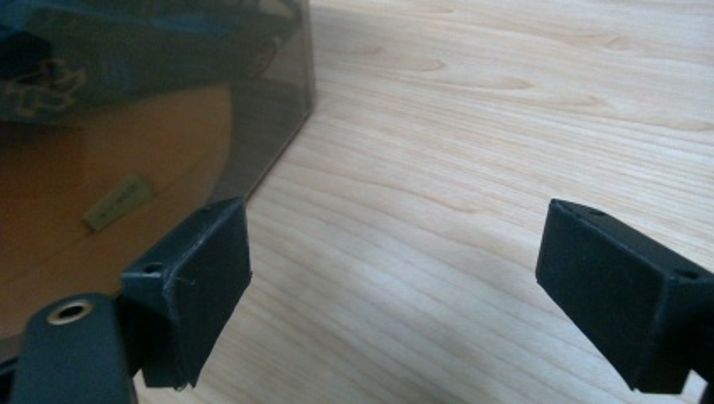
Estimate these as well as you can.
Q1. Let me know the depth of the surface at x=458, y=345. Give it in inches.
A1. 4.9 inches.

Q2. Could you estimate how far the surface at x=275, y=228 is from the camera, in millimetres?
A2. 160 millimetres.

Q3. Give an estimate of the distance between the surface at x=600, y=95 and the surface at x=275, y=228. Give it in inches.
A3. roughly 7.1 inches

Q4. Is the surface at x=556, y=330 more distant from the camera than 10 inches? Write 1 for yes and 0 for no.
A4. 0

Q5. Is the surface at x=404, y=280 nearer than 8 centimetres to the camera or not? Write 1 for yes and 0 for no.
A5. 0

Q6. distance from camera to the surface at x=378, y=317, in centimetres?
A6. 13.3 centimetres.

